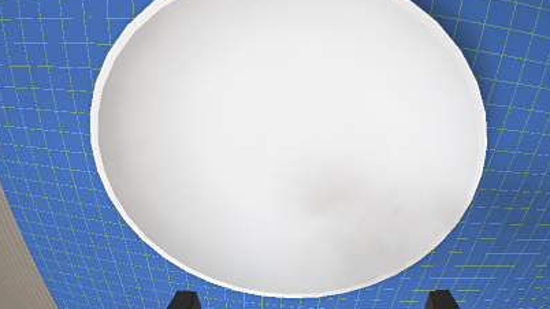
What left-right shift would put the TCP in line with the bowl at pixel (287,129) (cm)? Roughly is fine.
Left by 1 cm.
What left-right shift would put the TCP in line with the spot at pixel (460,34) (cm)? Roughly is fine.
Right by 6 cm.
What left-right shift would put the TCP in line with the spot at pixel (171,26) (cm)? Roughly is fine.
Left by 5 cm.
What left-right shift would put the TCP in line with the spot at pixel (84,305) (cm)? Roughly is fine.
Left by 16 cm.
How far forward of the tool tip is the bowl, along the tool axis (cm)? Roughly is fine.
7 cm.
After a 12 cm push forward along its pointing axis, is the end effector still shy of the spot at pixel (171,26)? Yes or no?
No.
